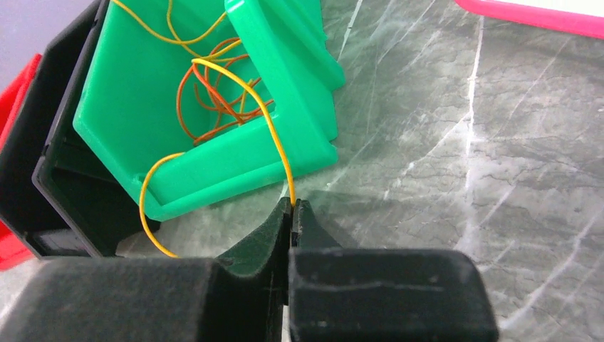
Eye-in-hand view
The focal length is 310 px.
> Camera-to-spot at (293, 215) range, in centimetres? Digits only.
12.5
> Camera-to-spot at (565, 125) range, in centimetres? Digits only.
10.6
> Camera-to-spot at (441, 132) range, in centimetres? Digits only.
13.0
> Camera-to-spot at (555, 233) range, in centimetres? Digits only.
9.8
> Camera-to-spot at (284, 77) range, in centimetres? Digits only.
11.3
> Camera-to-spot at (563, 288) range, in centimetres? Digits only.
9.3
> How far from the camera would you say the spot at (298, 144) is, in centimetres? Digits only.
12.5
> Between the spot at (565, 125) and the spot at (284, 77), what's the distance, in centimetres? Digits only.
10.0
